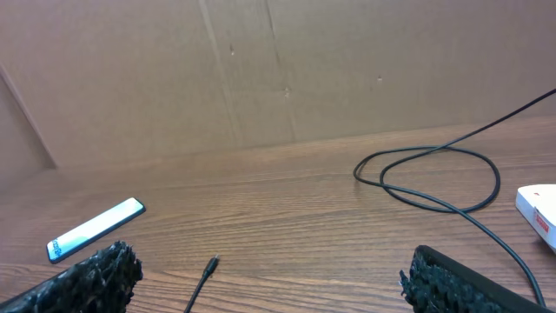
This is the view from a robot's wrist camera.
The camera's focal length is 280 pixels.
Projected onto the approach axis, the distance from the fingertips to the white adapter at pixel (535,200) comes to 17.1 centimetres.
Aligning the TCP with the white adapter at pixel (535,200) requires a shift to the right.
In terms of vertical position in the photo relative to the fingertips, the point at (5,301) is further down.
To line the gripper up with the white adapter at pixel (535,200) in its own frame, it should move 26.5 centimetres right and 9.0 centimetres down.
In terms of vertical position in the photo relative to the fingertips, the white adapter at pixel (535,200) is further up.
